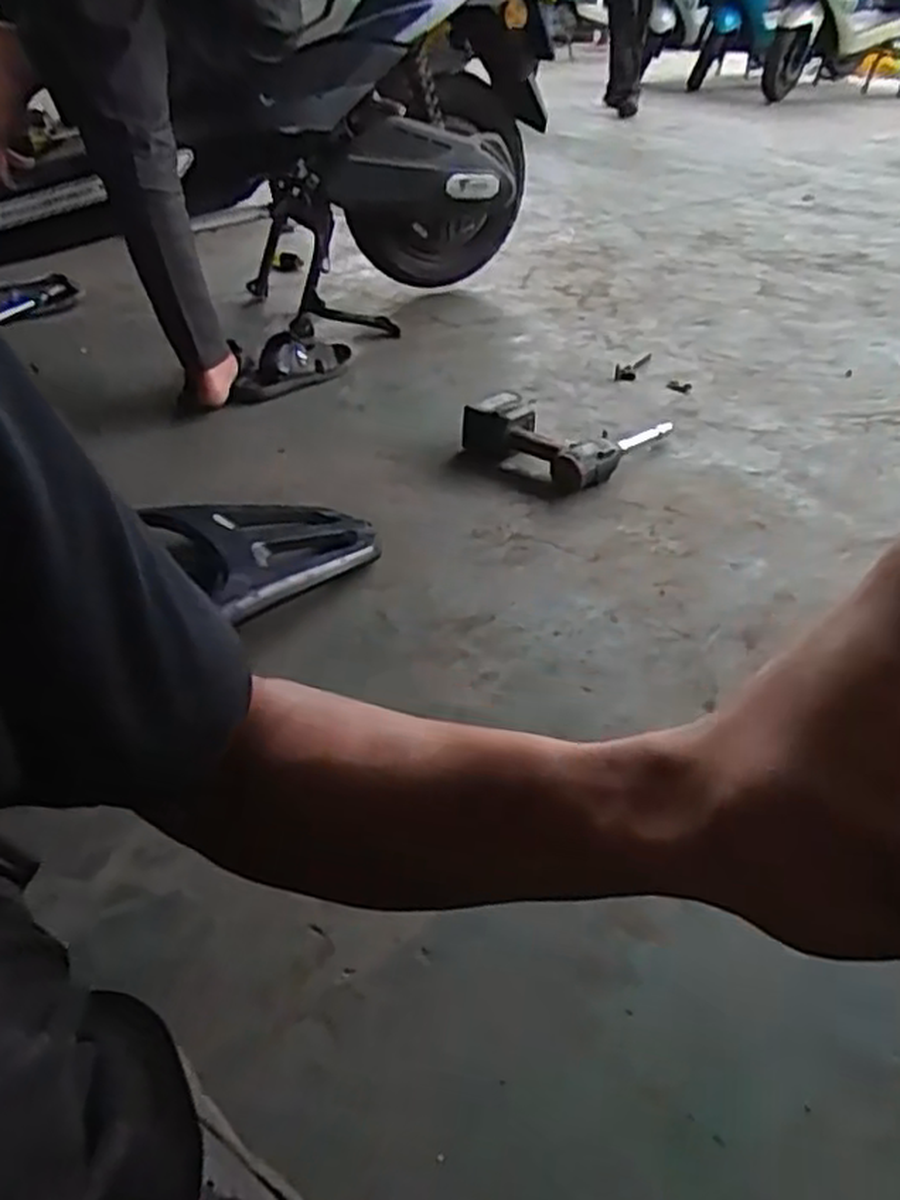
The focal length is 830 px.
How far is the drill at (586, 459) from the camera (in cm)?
134.3
